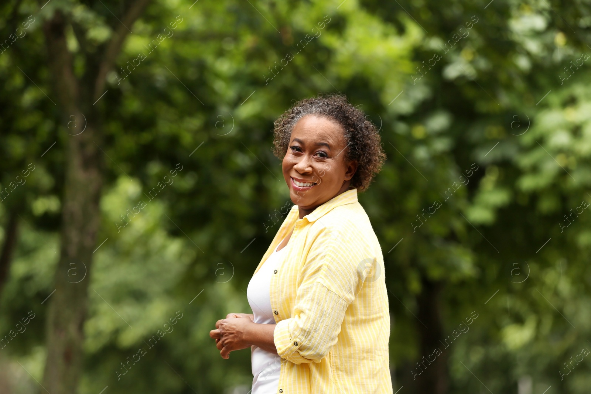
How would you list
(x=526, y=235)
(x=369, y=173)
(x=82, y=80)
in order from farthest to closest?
1. (x=526, y=235)
2. (x=82, y=80)
3. (x=369, y=173)

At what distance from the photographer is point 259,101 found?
47.4 ft

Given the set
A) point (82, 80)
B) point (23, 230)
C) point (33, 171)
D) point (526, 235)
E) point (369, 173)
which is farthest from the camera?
point (23, 230)

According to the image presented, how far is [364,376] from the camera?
13.4 feet

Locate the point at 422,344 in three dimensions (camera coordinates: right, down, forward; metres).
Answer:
(1.90, 2.20, 19.61)

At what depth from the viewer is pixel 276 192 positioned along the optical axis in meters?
14.0

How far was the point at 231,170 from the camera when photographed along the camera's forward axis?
13.6 meters

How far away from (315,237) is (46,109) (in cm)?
1007

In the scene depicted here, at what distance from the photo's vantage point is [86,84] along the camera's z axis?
11.4m

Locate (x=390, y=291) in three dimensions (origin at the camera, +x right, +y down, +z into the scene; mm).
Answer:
(1129, 1118, 15508)

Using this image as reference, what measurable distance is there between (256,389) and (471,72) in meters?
9.63

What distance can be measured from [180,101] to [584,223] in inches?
208

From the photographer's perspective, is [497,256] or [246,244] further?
[497,256]

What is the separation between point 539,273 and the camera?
60.4ft

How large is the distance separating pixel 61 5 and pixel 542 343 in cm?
1840

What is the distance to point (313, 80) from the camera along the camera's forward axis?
13375 millimetres

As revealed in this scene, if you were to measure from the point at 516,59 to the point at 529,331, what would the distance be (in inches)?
455

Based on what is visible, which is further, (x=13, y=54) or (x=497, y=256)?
(x=497, y=256)

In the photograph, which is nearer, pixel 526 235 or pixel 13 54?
pixel 13 54

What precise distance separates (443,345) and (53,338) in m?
9.62

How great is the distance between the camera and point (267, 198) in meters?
13.8

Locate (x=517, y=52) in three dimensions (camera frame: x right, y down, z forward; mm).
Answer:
(2016, -1313, 11922)

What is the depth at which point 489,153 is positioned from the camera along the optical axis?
16172 millimetres
